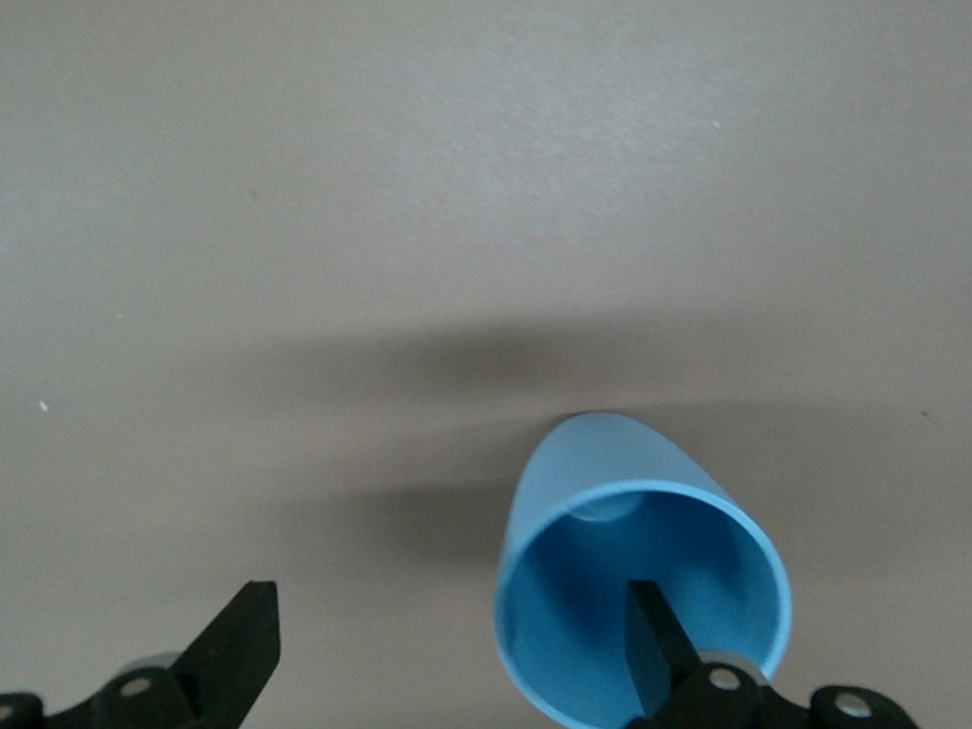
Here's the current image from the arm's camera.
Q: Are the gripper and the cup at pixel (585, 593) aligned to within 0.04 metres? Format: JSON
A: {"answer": false}
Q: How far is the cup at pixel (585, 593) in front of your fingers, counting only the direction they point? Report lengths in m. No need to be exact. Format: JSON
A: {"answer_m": 0.05}
